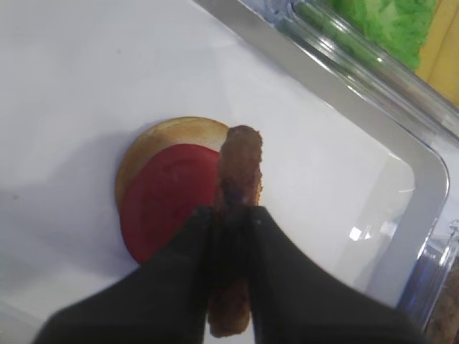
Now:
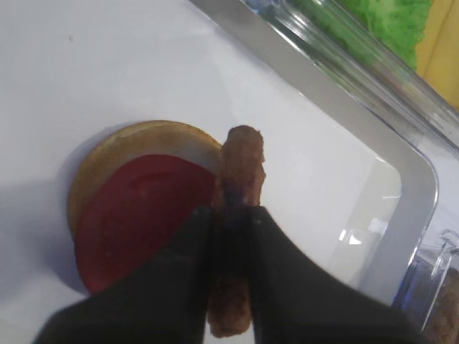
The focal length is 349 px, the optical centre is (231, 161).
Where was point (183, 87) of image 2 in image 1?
[210, 89]
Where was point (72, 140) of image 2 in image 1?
[120, 133]
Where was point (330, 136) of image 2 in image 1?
[343, 134]
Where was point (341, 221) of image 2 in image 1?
[355, 212]
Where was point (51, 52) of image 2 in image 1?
[104, 62]
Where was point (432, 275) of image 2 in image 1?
[441, 262]
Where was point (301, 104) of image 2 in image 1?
[315, 105]
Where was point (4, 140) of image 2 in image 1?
[67, 132]
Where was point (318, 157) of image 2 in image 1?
[331, 152]
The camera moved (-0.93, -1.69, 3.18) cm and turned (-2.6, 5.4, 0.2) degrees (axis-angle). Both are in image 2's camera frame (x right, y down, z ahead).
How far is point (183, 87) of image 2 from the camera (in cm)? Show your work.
Match in image 1: (210, 89)
Lens distortion: small
Without the rotation = (210, 89) rotated by (2.6, -5.4, -0.2) degrees = (176, 72)
Shift in y = 72 - 87 = -15 px
Pixels from centre = 72 - 161 = -89 px
Depth = (focal length * move down - pixels from centre * move ahead) / shift = (349 * (-1.69) - (-89) * 3.18) / (-15) = (-589.81 - (-283.02)) / (-15) = -306.79 / (-15) = 20.5 cm
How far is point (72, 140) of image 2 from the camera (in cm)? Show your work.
Match in image 1: (120, 133)
Lens distortion: small
Without the rotation = (120, 133) rotated by (2.6, -5.4, -0.2) degrees = (82, 116)
Shift in y = 116 - 140 = -24 px
Pixels from centre = 116 - 161 = -45 px
Depth = (focal length * move down - pixels from centre * move ahead) / shift = (349 * (-1.69) - (-45) * 3.18) / (-24) = (-589.81 - (-143.1)) / (-24) = -446.71 / (-24) = 18.6 cm
